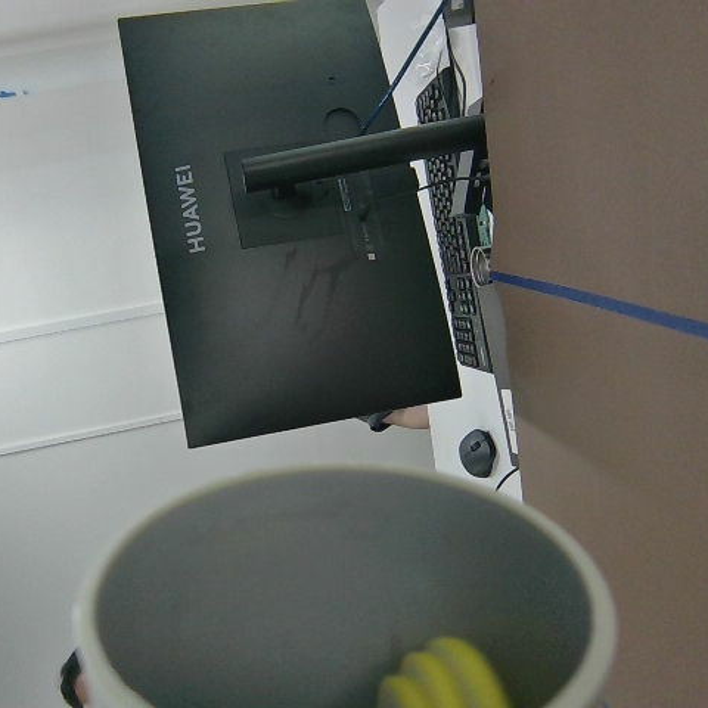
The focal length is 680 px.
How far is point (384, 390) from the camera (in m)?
0.769
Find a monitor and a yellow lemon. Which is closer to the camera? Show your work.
Monitor: at (289, 267), depth: about 78.0 cm
Yellow lemon: at (441, 680), depth: about 15.4 cm
Comparison: 15.4 < 78.0
Closer to the camera: yellow lemon
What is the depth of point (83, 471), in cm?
264.4
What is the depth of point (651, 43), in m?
0.401
